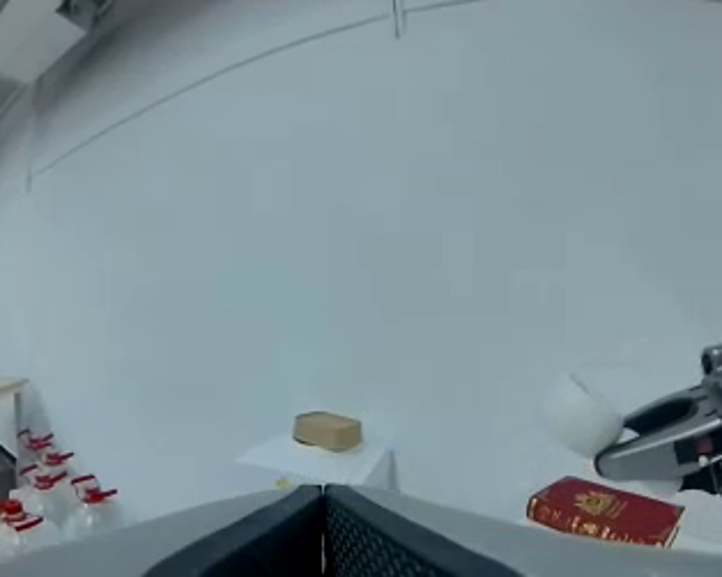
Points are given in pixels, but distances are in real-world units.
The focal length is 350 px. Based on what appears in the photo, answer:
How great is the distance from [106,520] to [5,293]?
220.5 cm

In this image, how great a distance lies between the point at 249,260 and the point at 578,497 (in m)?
1.11

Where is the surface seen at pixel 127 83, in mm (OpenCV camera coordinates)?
(-1266, -1167, 1543)

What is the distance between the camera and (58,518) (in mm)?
887

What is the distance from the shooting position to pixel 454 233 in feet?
2.96

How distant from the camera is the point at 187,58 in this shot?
1.37 metres

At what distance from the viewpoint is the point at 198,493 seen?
1.09 meters

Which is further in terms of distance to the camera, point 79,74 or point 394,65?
point 79,74

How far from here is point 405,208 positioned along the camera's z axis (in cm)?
95.0

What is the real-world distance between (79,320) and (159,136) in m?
1.01

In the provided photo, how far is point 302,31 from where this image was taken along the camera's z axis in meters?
1.15

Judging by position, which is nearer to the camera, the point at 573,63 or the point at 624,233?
the point at 624,233

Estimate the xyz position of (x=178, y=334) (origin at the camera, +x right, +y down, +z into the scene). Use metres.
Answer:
(-0.682, 0.169, 1.187)

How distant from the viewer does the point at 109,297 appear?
1.37m

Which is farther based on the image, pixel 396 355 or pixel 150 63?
pixel 150 63

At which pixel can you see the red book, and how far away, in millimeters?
(603,516), 529 millimeters

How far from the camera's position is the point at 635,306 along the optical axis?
2.409ft

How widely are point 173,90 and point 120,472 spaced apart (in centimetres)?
180.0
